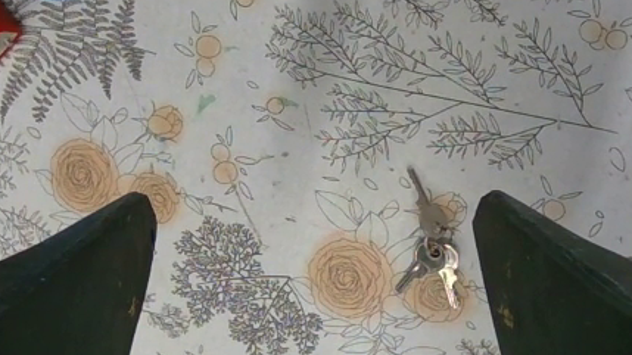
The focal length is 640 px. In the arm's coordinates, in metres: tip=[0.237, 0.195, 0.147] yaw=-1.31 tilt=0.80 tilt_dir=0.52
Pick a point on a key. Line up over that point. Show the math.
Key: at (447, 273)
Where the gripper would land: (400, 131)
Offset right in the image ~ 0.021 m
Offset up in the image ~ -0.064 m
Image right, in the arm's axes = (cos(yaw), sin(yaw)) = (cos(-1.31), sin(-1.31)) = (0.258, -0.966)
Image up, in the arm's axes = (-sin(yaw), cos(yaw)) = (0.966, 0.258)
Move = offset right * image right + offset up * image up = 0.021 * (0.258, -0.966) + (-0.064) * (0.966, 0.258) = (-0.056, -0.037) m
New position = tip + move = (0.237, 0.195) + (-0.056, -0.037) = (0.181, 0.158) m
Length of the move = sqrt((-0.056)**2 + (-0.037)**2) = 0.067 m
Lined up already (within 0.02 m)? 0.067 >= 0.02, so no
